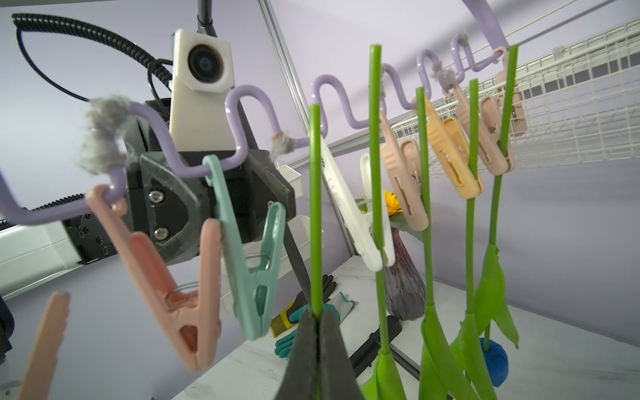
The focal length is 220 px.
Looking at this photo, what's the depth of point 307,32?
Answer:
Close to 653 millimeters.
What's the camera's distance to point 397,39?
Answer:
Its depth is about 443 millimeters.
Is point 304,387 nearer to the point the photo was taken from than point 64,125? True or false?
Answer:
True.
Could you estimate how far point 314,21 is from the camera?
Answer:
611 millimeters.
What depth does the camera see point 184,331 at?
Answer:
Maybe 94 millimeters.
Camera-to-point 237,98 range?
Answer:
Somewhere near 109 millimeters.
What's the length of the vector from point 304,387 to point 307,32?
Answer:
Just about 768 millimeters.
